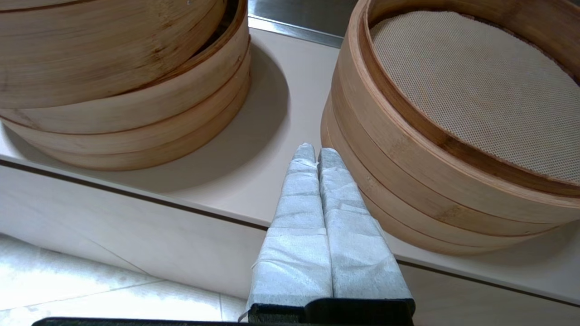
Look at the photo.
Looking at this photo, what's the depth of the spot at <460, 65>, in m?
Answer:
Its depth is about 0.289m.
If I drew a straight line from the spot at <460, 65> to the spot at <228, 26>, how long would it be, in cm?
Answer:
Straight line: 22.9cm.
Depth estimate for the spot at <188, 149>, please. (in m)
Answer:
0.307m from the camera.
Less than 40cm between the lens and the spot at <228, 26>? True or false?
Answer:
true
